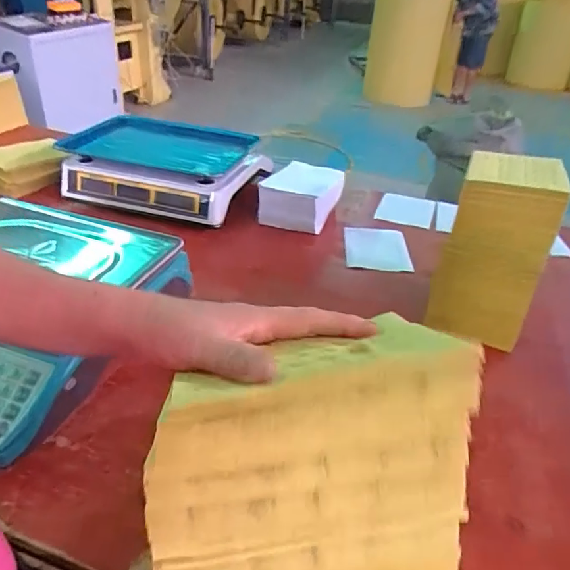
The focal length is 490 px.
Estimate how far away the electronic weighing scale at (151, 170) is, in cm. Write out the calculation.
Edges: (66, 136), (272, 172)
Physical span ≈ 40.7 cm
Span in pixels = √((272 - 66)² + (172 - 136)²) = 209 px
Distance = focal length · physical span / span in pixels = 490 · 40.7 / 209 = 95.4 cm
